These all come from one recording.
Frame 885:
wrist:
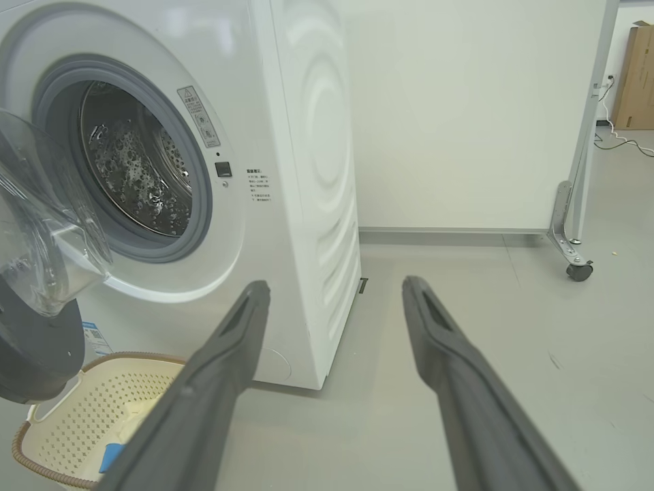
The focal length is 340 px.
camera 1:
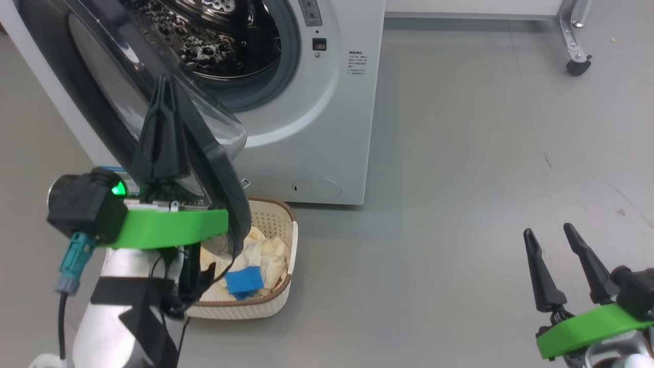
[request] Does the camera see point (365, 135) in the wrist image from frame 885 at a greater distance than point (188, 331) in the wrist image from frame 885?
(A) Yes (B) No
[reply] A
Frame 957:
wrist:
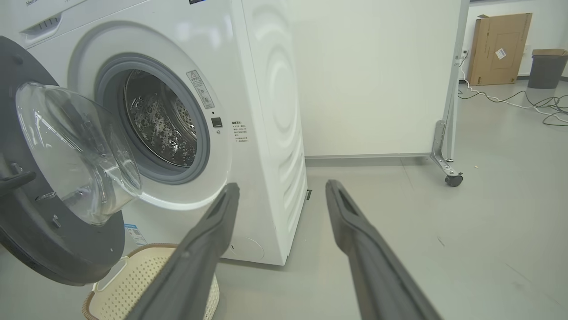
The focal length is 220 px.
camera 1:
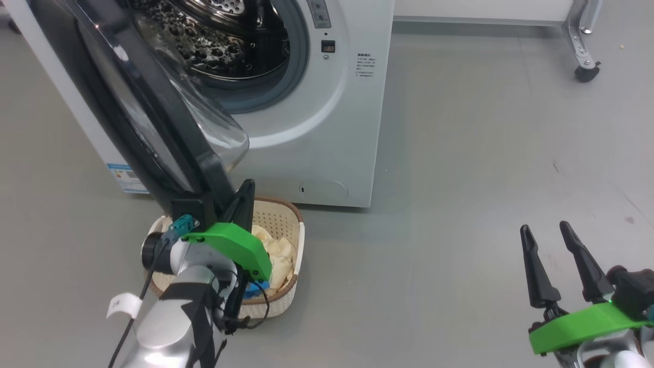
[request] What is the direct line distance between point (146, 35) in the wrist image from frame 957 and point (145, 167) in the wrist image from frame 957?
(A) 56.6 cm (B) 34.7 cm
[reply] B
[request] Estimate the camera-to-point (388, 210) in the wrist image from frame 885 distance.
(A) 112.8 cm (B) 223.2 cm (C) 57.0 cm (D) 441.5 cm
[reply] A
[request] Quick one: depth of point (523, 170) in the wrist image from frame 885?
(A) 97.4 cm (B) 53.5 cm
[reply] A
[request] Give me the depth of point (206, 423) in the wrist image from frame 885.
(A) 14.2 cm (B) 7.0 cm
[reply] B
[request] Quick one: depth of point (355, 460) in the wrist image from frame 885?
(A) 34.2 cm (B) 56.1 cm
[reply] B
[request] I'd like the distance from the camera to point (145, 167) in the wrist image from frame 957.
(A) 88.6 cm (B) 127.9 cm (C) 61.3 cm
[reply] C
